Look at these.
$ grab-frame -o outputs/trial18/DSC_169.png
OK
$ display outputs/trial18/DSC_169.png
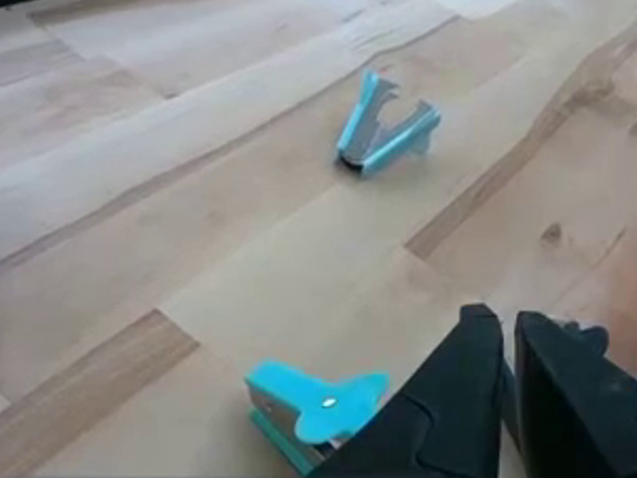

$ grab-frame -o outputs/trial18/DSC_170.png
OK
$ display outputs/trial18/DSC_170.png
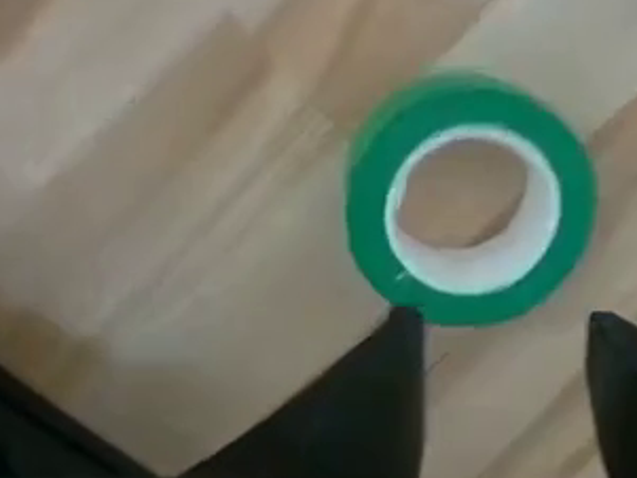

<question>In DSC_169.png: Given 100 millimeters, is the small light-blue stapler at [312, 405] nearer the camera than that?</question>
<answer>No.</answer>
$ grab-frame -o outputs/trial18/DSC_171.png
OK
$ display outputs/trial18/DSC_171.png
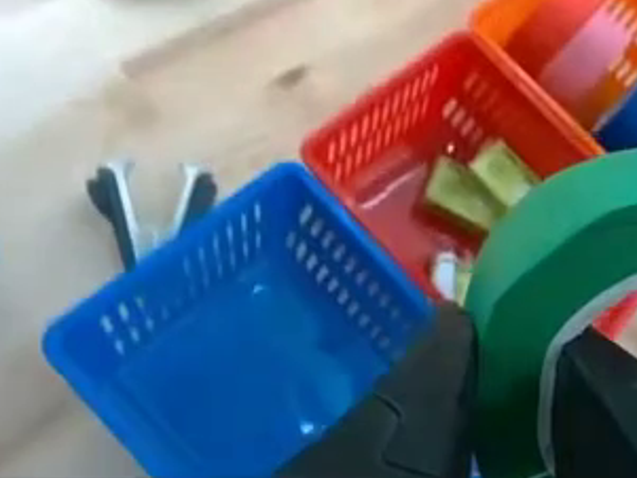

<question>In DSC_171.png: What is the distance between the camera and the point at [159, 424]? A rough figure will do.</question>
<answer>Relative to the camera, the point at [159, 424] sits at a depth of 321 millimeters.</answer>
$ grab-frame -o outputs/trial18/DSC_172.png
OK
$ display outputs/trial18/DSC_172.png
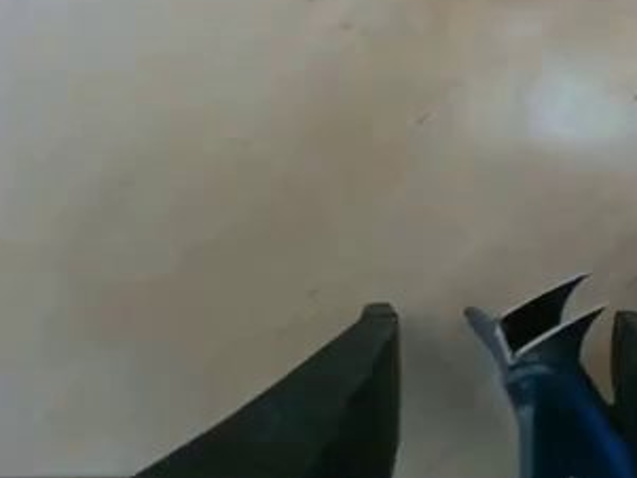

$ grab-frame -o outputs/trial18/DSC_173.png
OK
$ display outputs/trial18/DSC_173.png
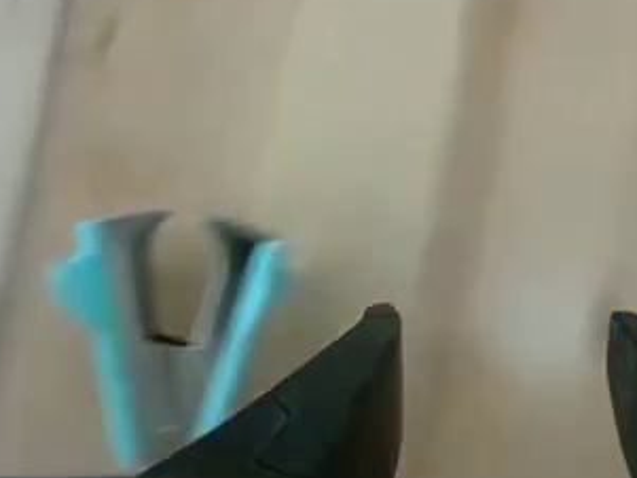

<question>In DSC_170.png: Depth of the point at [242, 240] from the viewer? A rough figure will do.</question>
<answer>The point at [242, 240] is at a depth of 200 millimeters.</answer>
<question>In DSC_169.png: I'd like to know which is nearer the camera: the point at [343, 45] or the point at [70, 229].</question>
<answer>Between the point at [343, 45] and the point at [70, 229], the one more in the foreground is the point at [70, 229].</answer>
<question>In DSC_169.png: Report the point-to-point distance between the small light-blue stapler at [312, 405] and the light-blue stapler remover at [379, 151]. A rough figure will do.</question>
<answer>As the crow flies, the small light-blue stapler at [312, 405] to the light-blue stapler remover at [379, 151] is 159 millimeters.</answer>
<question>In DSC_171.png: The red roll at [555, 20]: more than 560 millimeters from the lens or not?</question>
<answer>No.</answer>
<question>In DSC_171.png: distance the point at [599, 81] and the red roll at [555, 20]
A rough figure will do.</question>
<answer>The vector from the point at [599, 81] to the red roll at [555, 20] has a length of 44 millimeters.</answer>
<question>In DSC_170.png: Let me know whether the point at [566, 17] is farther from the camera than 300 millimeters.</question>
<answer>No.</answer>
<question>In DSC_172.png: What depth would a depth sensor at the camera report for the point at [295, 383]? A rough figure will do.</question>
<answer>In camera coordinates, the point at [295, 383] has a depth of 81 millimeters.</answer>
